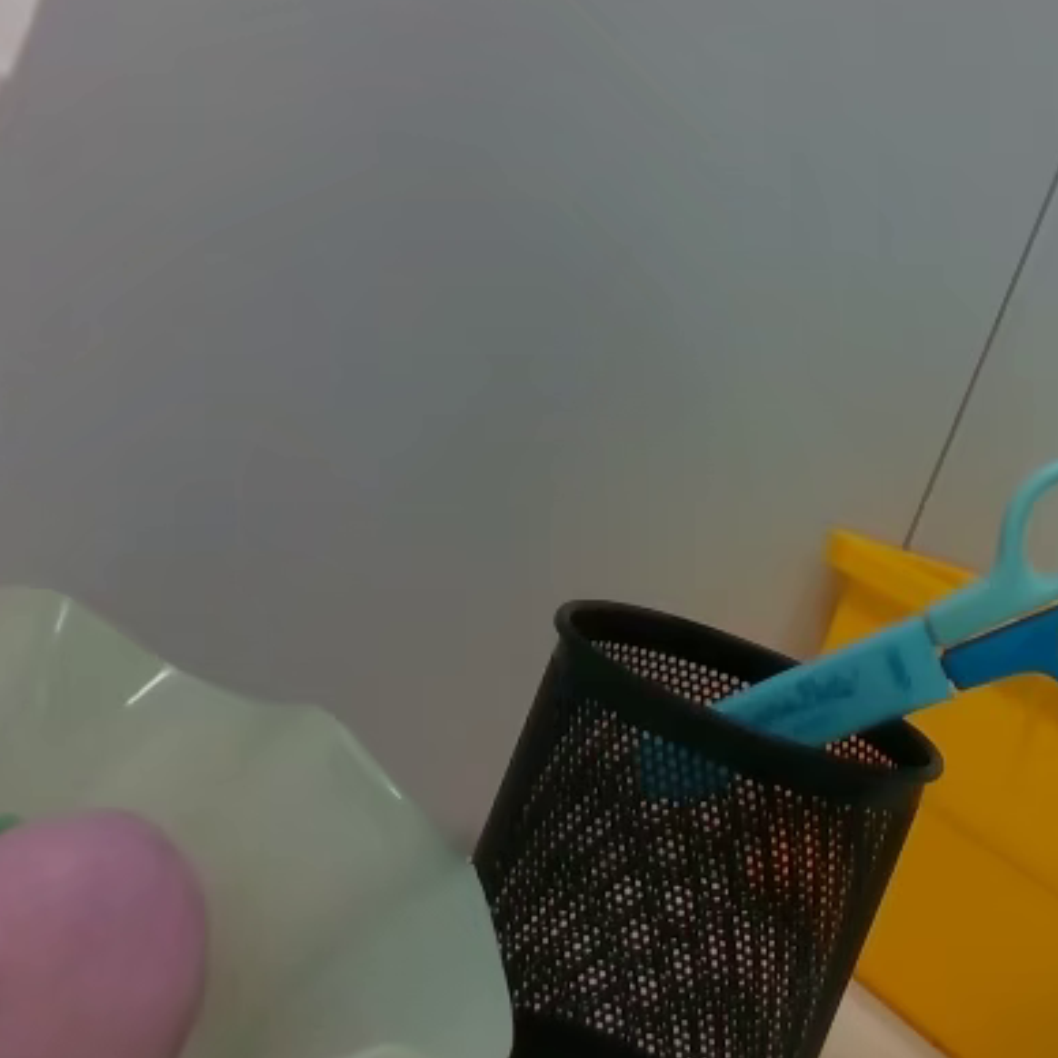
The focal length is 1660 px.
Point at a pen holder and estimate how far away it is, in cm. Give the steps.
Position in the image: (683, 923)
Endpoints: (481, 845), (850, 972)
Apparent size = √((850 - 481)² + (972 - 845)²) = 390 px
Actual size ≈ 7.4 cm
Distance from the camera = focal length × actual size / apparent size = 1660 × 7.4 / 390 = 31.5 cm
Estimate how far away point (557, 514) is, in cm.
46.6
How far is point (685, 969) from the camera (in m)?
0.301
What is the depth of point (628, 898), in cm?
30.0
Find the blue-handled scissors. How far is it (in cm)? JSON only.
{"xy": [1004, 628], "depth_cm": 33.0}
